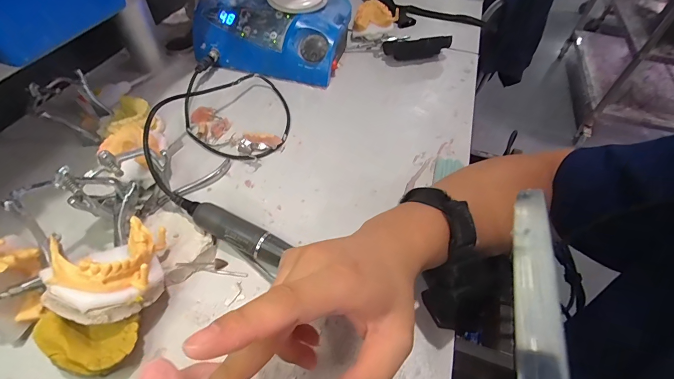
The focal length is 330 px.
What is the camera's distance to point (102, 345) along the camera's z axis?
24.2cm

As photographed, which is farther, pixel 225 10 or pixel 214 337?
pixel 225 10

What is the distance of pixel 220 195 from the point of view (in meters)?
0.369

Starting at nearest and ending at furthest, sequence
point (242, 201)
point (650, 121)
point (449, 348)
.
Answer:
point (449, 348) → point (242, 201) → point (650, 121)

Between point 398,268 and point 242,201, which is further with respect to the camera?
point 242,201

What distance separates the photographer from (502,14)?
78.4cm

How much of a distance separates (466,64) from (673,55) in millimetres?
1974

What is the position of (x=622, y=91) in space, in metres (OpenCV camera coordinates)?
(1.866, -0.642, 2.164)

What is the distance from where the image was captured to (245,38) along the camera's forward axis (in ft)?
1.677

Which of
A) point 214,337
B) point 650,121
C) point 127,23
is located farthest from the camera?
point 650,121

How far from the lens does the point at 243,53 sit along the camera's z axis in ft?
1.697

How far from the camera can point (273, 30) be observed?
50.5 cm

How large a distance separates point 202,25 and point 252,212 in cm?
34.7

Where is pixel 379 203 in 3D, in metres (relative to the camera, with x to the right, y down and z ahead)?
(0.047, 0.015, 0.364)

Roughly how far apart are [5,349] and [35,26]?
26.8 centimetres

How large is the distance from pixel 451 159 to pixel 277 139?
0.726 ft

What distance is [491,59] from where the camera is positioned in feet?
2.816

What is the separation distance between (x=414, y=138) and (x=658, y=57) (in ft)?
6.981

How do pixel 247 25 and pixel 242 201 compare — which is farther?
pixel 247 25

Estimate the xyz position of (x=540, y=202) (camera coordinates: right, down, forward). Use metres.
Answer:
(0.187, 0.012, 0.304)

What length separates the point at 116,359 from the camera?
0.771 feet

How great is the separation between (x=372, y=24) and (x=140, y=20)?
377 mm

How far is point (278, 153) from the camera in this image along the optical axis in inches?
16.49
